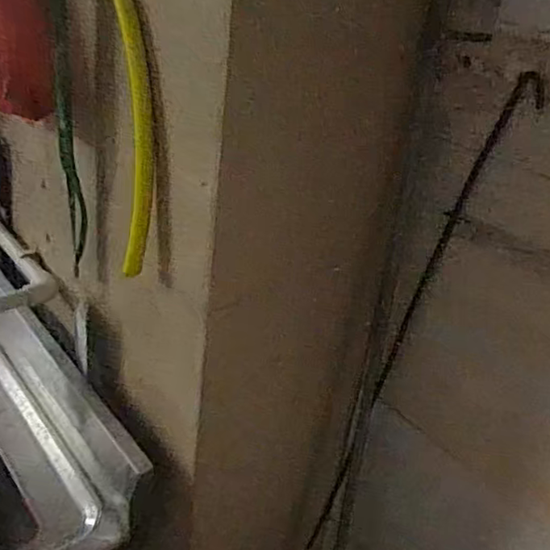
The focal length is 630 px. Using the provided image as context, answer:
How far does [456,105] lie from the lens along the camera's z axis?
69.7 centimetres

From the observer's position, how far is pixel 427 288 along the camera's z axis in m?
0.798

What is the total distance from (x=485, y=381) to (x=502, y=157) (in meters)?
0.291

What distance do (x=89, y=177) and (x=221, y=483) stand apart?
50.2 centimetres

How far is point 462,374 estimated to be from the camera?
0.815 metres

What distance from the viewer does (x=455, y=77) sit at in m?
0.684

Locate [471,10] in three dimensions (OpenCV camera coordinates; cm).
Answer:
(21.0, -28.4, 65.5)

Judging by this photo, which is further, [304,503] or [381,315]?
[304,503]

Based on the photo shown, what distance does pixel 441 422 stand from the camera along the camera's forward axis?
2.828 ft

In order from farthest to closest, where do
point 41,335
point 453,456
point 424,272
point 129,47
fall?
point 41,335 → point 453,456 → point 424,272 → point 129,47

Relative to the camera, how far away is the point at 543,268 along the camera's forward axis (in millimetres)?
704

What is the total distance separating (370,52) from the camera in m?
0.695

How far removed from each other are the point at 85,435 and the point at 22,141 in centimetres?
42.9

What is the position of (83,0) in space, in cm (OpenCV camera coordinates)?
(-21.1, -30.3, 67.5)

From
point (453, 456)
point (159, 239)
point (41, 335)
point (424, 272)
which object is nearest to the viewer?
point (159, 239)

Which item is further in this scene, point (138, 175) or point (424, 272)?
point (424, 272)

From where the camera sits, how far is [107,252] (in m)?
0.818

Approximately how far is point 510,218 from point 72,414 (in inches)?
25.39

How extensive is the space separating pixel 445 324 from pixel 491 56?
0.330m

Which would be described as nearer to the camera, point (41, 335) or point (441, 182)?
point (441, 182)

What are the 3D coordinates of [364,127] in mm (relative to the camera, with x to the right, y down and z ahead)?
(107, -177, 740)

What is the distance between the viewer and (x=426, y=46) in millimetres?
680

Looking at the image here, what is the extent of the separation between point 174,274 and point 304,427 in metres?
0.405
